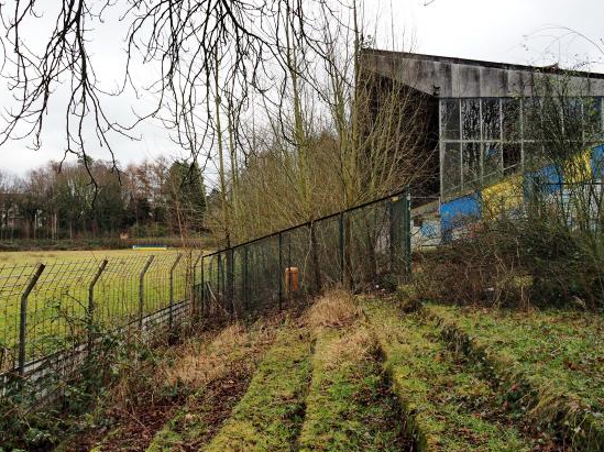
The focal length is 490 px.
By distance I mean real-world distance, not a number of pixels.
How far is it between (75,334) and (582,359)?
551cm

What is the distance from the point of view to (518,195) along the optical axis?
6623 millimetres

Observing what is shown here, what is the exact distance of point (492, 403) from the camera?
3327 mm

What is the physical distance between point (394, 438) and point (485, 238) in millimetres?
4175

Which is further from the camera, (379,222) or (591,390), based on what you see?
(379,222)

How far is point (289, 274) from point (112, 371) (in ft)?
15.9

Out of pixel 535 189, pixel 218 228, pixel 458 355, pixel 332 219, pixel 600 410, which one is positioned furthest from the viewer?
pixel 218 228

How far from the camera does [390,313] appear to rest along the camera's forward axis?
673cm

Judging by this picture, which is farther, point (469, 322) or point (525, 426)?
point (469, 322)

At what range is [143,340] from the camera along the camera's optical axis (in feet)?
23.7

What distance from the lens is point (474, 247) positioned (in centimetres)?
687

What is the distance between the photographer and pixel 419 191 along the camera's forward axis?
15.6 metres

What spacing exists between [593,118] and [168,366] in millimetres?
6468

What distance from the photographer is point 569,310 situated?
570 cm

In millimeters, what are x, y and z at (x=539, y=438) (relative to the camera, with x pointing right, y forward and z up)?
(1344, 2780, -1201)

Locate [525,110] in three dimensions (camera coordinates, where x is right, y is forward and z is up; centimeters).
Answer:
(311, 679, 161)

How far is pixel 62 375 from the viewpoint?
5.69m

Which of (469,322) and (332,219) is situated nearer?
(469,322)

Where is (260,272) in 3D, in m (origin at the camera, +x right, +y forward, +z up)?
(-0.99, 11.55, -1.09)

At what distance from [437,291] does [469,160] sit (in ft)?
27.8

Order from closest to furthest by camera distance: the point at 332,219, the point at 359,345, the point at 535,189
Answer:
the point at 359,345 < the point at 535,189 < the point at 332,219

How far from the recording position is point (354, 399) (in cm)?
396

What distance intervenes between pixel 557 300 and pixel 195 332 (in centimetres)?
638
